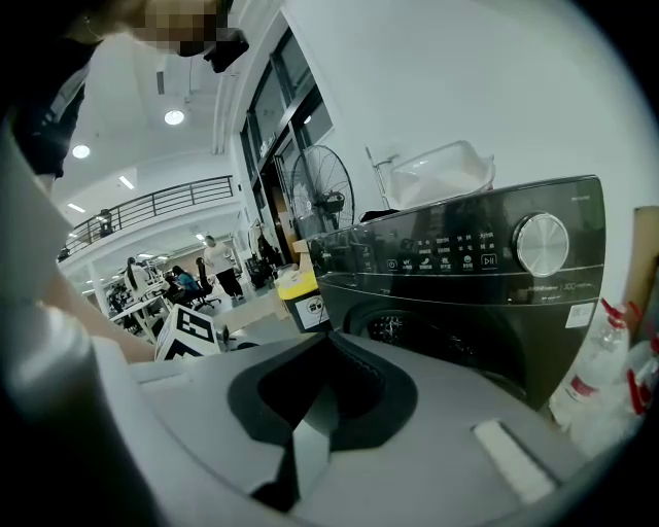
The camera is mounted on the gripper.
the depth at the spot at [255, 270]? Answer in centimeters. 379.2 cm, roughly.
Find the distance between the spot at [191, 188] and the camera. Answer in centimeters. The depth is 372.0 cm.
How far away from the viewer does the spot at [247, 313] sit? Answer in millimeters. Its depth is about 2197 mm.
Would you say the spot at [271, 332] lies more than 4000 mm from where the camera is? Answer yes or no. No
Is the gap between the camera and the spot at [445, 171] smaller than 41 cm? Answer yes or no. Yes
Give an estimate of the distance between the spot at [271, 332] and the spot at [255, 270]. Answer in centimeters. approx 265.7 cm
